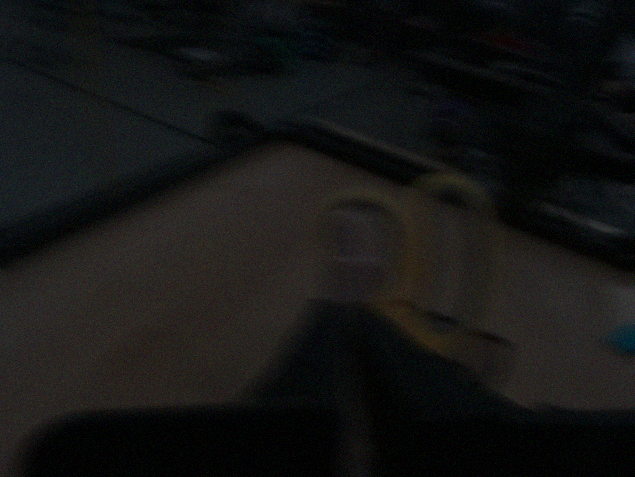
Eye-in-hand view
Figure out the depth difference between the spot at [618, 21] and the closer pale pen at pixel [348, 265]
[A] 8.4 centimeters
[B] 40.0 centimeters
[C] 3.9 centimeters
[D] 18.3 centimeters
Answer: B
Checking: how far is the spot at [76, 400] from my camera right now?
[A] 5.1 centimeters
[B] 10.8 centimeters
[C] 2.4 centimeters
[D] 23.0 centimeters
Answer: D
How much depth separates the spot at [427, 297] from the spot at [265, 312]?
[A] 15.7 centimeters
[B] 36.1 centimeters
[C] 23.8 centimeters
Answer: A
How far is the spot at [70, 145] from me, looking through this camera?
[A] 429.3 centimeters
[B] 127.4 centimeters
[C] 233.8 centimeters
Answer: C
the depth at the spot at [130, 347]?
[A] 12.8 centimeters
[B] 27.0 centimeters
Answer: B
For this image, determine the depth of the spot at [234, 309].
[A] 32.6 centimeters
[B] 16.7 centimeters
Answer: A
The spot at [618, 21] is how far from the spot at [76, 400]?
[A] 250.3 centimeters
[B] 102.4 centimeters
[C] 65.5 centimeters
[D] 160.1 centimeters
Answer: C
